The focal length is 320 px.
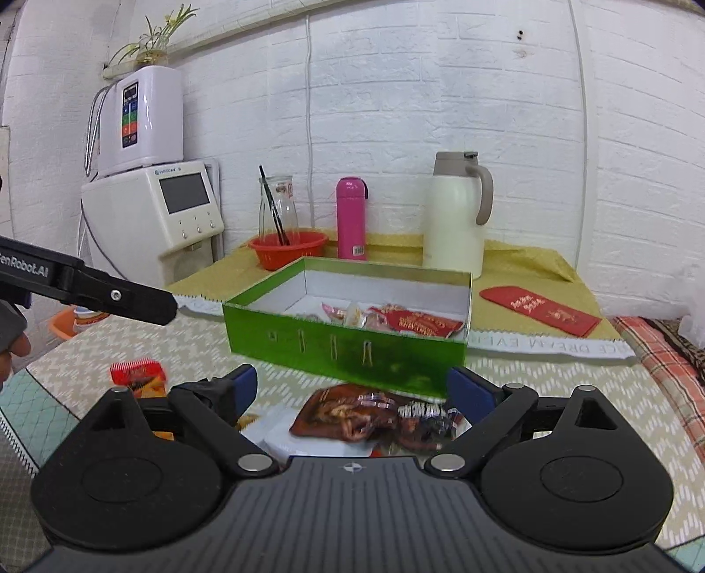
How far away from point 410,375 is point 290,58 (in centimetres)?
79.7

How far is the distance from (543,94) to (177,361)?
849 millimetres

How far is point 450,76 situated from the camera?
602mm

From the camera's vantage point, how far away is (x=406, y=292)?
49.6 cm

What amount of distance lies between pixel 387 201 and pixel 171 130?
0.607 meters

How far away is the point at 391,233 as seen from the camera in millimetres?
770

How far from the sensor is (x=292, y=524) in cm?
4.0

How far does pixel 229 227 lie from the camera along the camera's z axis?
89.6 cm

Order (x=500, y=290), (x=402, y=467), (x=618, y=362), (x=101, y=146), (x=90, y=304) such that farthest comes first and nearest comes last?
(x=101, y=146) > (x=500, y=290) > (x=618, y=362) > (x=90, y=304) > (x=402, y=467)

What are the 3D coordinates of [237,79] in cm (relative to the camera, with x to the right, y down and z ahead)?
(-32.3, -57.1, 73.7)

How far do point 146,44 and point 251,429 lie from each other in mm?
1019

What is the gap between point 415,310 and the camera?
49.3cm

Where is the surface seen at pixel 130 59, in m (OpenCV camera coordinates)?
(-0.702, -0.712, 0.660)

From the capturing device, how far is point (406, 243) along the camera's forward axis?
755 mm

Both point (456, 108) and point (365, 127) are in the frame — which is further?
point (365, 127)

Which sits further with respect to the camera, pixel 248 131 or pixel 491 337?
pixel 248 131

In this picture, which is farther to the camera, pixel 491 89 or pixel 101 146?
pixel 101 146

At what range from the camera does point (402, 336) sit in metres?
0.292

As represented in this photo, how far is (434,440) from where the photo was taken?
0.709 ft

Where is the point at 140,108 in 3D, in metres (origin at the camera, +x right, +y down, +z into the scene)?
(-0.542, -0.453, 0.612)

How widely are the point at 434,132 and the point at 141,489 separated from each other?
0.758 metres

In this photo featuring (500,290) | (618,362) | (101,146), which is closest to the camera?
(618,362)

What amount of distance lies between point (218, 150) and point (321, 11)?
0.482 m
